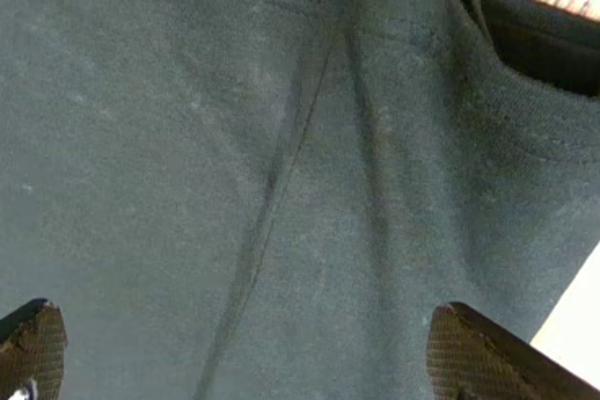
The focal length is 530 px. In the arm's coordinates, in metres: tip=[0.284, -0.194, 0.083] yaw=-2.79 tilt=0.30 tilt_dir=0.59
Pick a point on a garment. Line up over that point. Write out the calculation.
Garment: pixel (139, 102)
Where the gripper would land: (328, 116)
Error right in the image ≈ -0.068 m
Error up in the image ≈ -0.006 m (as if seen from straight overhead; perspective puts the point's pixel above the landing spot)
Image right, in the arm's axes = (cos(yaw), sin(yaw)) = (cos(-2.79), sin(-2.79)) = (-0.939, -0.344)
Image up, in the arm's axes = (-sin(yaw), cos(yaw)) = (0.344, -0.939)
Move = error right · image right + error up · image up = -0.068 · (-0.939, -0.344) + (-0.006) · (0.344, -0.939) = (0.062, 0.029) m
New position = tip + move = (0.284, -0.194) + (0.062, 0.029) = (0.346, -0.165) m
Length of the move = √(0.062² + 0.029²) = 0.068 m
Lined up already (within 0.02 m)? 0.068 ≥ 0.02, so no
